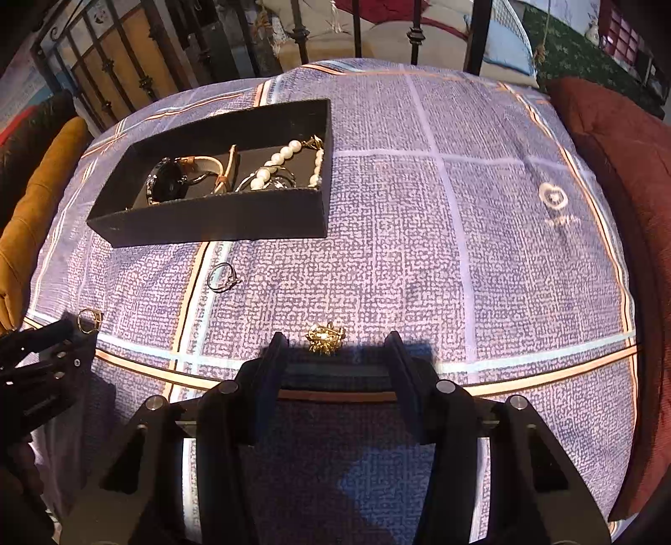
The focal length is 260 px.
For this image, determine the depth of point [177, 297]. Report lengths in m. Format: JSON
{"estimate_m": 0.144}
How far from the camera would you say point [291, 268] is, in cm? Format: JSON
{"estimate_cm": 14.7}
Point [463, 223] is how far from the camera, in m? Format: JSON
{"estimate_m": 0.147}
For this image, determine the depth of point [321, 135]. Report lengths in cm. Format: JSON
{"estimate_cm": 18.3}
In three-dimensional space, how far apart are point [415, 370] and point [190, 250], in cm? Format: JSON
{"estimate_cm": 15.6}
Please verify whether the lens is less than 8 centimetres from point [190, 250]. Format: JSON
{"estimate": false}
